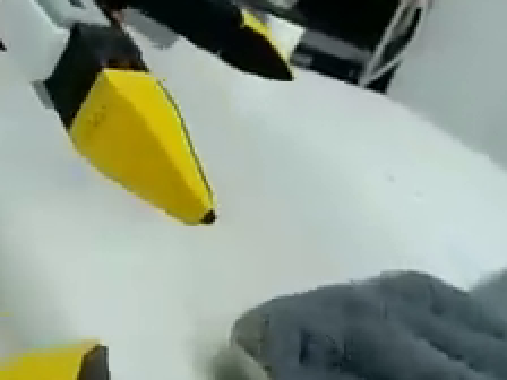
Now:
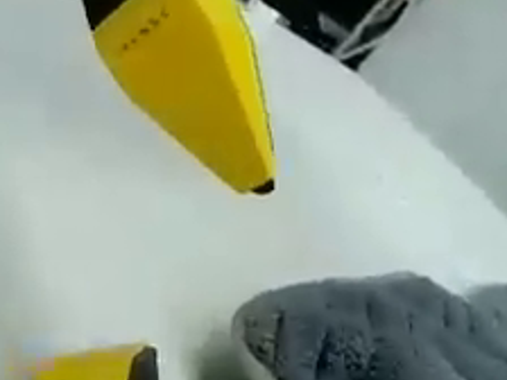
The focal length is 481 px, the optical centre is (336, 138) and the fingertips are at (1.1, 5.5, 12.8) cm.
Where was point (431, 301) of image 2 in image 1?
[419, 292]
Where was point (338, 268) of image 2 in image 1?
[341, 273]
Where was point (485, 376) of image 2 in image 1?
[473, 351]
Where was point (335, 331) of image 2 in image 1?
[312, 326]
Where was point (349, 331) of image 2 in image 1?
[326, 325]
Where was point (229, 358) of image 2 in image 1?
[229, 355]
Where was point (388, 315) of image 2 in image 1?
[364, 309]
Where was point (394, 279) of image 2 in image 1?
[384, 277]
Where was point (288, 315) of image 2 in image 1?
[273, 318]
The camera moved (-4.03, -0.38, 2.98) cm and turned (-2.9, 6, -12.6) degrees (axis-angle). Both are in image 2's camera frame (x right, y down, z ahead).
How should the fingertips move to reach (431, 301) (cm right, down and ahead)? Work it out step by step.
Same point in image 1: (419, 292)
Lens distortion: large, but it has little effect on this depth
Corrected for the turn = (419, 292) rotated by (2.9, -6, 12.6) degrees = (335, 273)
Parallax in x = 335 - 431 = -96 px
Pixels from centre = 335 - 336 = -1 px
Depth = (focal length * move right - pixels from centre * move ahead) / parallax = (481 * (-4.03) - (-1) * 2.98) / (-96) = (-1938.43 - (-2.98)) / (-96) = -1935.45 / (-96) = 20.2 cm
Right of the camera: about 4.2 cm
Down from the camera: about 7.3 cm
Offset = (right, down, depth) - fingertips = (4.2, 7.3, 20.2) - (1.1, 5.5, 12.8) = (3.1, 1.8, 7.4) cm
If I closed now, would that point be between the fingertips? no
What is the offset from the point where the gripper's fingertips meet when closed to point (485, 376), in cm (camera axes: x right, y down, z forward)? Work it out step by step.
Same point in image 1: (473, 351)
Lens distortion: too large to triangulate
Depth: about 16.8 cm
Right of the camera: about 6.0 cm
Down from the camera: about 9.5 cm
Offset = (right, down, depth) - fingertips = (6.0, 9.5, 16.8) - (1.1, 5.5, 12.8) = (4.9, 4.0, 4.0) cm
If I closed now, would that point be between the fingertips? no
